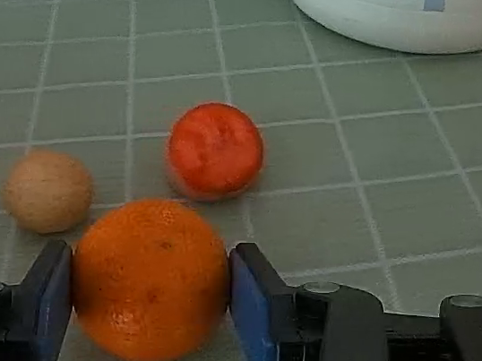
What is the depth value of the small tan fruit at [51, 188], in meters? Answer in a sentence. The camera is separated from the small tan fruit at [51, 188] by 0.192 meters.
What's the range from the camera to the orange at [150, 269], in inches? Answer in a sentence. The orange at [150, 269] lies at roughly 5.2 inches from the camera.
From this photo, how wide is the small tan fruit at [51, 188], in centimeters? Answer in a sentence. The true width of the small tan fruit at [51, 188] is 2.6 centimeters.
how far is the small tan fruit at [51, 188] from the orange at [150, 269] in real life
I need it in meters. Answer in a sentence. The actual distance between the orange at [150, 269] and the small tan fruit at [51, 188] is close to 0.067 meters.
